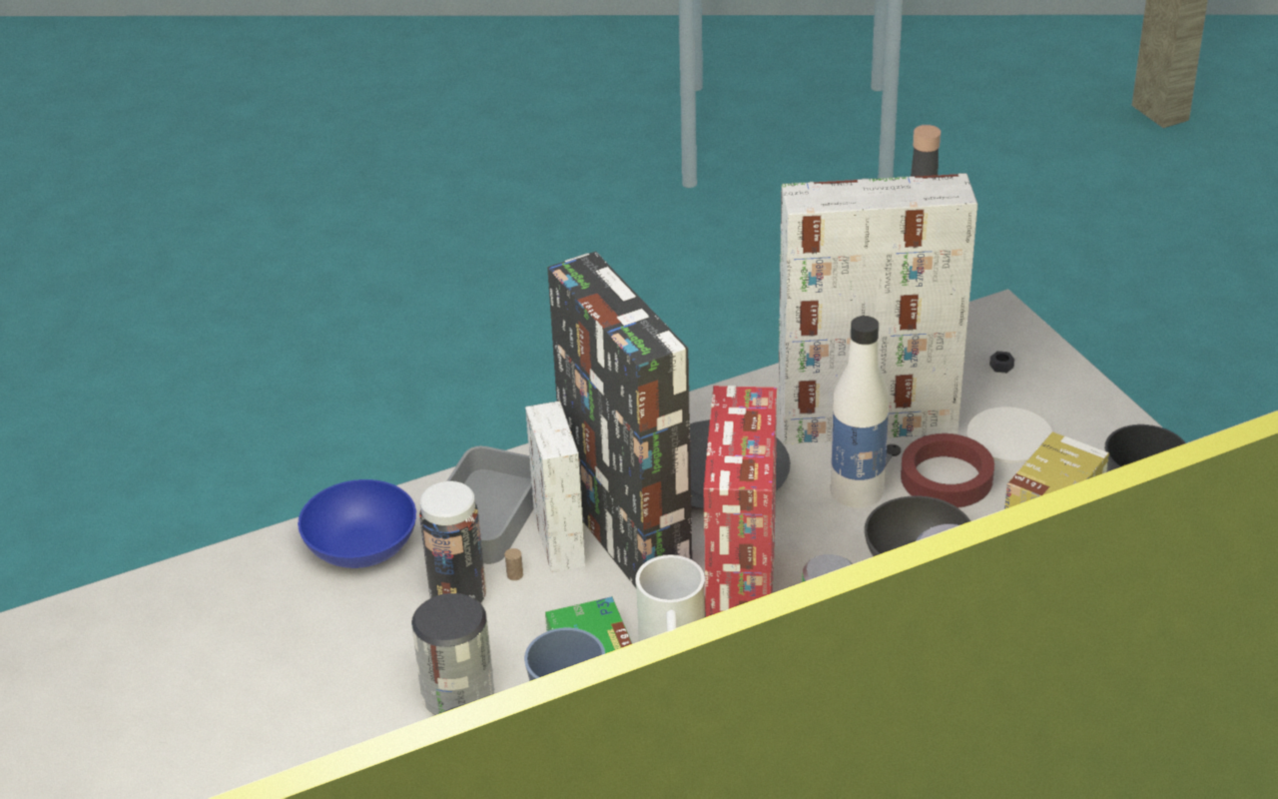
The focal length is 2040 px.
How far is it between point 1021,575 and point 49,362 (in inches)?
99.88

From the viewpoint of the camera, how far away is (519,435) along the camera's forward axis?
3386 millimetres

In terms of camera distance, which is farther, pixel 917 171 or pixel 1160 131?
pixel 1160 131

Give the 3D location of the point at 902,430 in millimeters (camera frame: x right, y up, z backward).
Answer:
(304, -36, -2364)

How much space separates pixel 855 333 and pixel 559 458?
1.111 ft

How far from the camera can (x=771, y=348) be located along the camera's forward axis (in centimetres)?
355.8

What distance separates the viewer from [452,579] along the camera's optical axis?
2123 millimetres

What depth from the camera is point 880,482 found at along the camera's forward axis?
2.27 m

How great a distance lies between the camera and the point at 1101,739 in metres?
1.58

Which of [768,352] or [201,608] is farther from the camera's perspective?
[768,352]

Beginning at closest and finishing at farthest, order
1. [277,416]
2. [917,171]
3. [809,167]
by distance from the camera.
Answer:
1. [917,171]
2. [277,416]
3. [809,167]

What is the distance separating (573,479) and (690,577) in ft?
0.53

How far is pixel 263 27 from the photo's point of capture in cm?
455.9

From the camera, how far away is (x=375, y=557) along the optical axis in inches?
85.85

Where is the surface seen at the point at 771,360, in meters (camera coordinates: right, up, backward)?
(0.229, 0.068, -3.531)

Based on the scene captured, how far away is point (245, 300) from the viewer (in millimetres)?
3721

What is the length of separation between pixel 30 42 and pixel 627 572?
9.429ft
